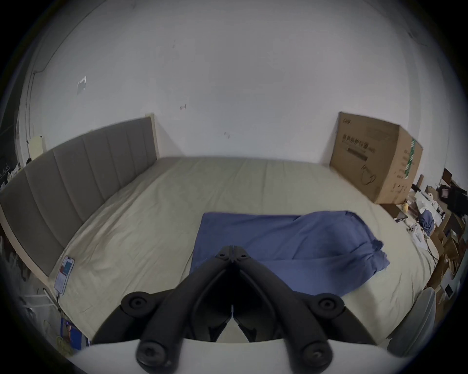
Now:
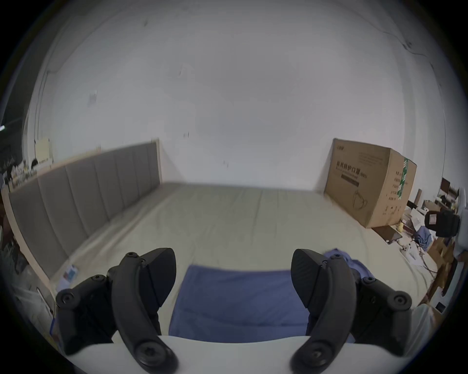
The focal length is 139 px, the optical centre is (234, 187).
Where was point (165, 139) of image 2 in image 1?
[160, 113]
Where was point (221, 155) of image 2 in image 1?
[221, 125]
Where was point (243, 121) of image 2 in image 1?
[244, 89]
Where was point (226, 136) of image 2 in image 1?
[226, 105]
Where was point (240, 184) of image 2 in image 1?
[242, 155]
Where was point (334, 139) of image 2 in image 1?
[340, 113]
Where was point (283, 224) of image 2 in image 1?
[293, 194]
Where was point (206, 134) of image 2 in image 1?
[204, 103]
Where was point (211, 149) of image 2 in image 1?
[211, 119]
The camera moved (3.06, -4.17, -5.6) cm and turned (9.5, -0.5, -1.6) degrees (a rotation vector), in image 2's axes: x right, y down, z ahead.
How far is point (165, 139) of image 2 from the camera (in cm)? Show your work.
Match in image 1: (160, 113)
Lens distortion: too large to triangulate
Depth ≈ 103.8 cm
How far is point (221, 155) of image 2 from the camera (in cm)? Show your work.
Match in image 1: (221, 125)
Lens distortion: too large to triangulate
Depth ≈ 107.6 cm
